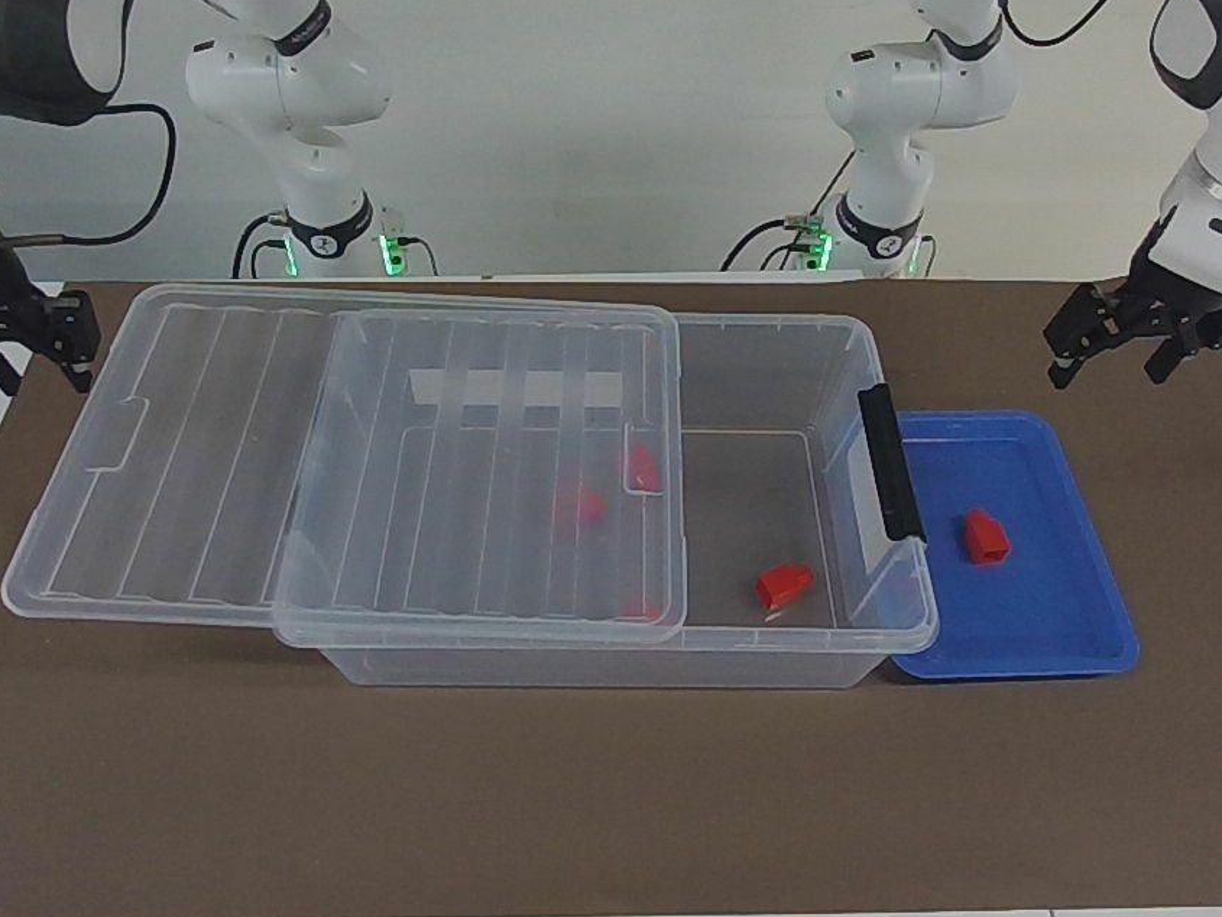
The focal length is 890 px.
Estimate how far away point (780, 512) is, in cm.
103.3
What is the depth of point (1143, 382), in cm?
116.2
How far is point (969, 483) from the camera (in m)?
1.05
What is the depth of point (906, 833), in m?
0.83
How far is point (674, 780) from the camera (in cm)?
85.6
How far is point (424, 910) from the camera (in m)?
0.78
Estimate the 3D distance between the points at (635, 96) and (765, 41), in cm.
25.8
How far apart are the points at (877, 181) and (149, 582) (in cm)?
102.3
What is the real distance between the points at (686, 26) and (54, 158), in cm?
126.3
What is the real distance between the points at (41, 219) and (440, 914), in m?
1.76
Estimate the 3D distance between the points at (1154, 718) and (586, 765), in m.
0.58
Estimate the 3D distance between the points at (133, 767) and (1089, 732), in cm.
93.8
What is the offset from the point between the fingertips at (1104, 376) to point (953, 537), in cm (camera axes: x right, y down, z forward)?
-3.8, 16.2, 23.8
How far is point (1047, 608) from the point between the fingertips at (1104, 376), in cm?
30.8
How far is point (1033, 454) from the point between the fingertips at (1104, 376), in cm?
31.8
